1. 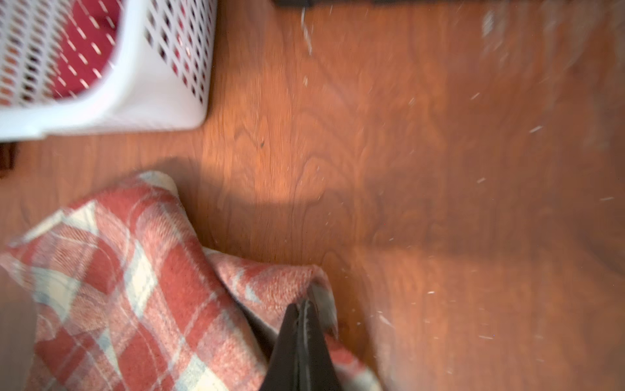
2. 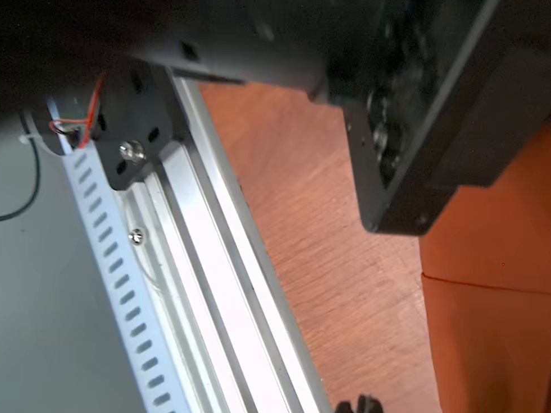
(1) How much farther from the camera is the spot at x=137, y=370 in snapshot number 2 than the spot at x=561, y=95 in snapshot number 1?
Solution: 11.8 cm.
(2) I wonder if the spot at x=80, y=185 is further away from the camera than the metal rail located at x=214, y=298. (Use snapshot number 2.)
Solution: Yes.
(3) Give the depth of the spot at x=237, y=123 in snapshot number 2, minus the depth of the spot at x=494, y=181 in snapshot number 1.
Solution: 5.6 cm.
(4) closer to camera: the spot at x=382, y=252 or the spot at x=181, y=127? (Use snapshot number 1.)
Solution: The spot at x=382, y=252.
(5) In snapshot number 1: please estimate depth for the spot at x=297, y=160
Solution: About 18.9 cm.
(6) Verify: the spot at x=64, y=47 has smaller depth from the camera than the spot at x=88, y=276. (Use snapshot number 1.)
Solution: Yes.
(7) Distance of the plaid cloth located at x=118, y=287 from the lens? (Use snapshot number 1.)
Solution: About 20.8 cm.
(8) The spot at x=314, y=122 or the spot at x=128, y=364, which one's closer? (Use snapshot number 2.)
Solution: The spot at x=314, y=122.
